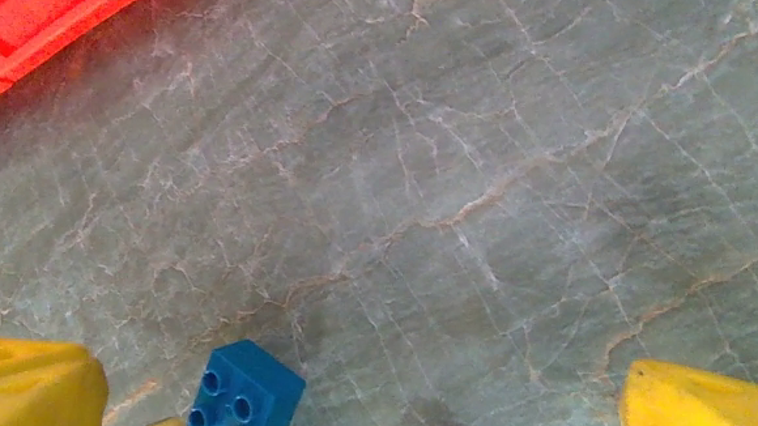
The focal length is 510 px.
Query: If the goal is alignment with the blue brick located at column 248, row 392, is the correct sideways move for the gripper right or left?
Result: left
Query: Would going 4 centimeters forward take the gripper's fingertips beyond the blue brick located at column 248, row 392? Write 1 for yes and 0 for no.
Result: 0
